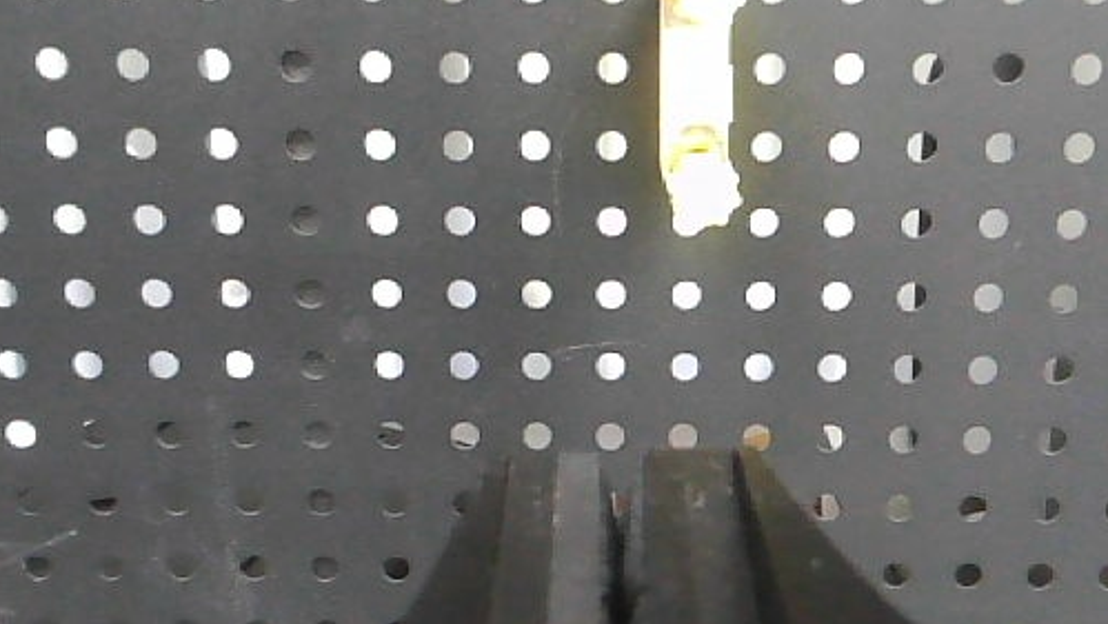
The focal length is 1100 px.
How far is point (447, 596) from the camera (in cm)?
8.8
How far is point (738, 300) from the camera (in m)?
0.234
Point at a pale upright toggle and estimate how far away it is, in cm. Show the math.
Position in the image: (698, 98)
Endpoints: (660, 92), (733, 94)
Apparent size = √((733 - 660)² + (94 - 92)²) = 73 px
Real size ≈ 1.4 cm
Depth = focal length × real size / apparent size = 1100 × 1.4 / 73 = 21.1 cm
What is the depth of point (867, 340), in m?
0.236
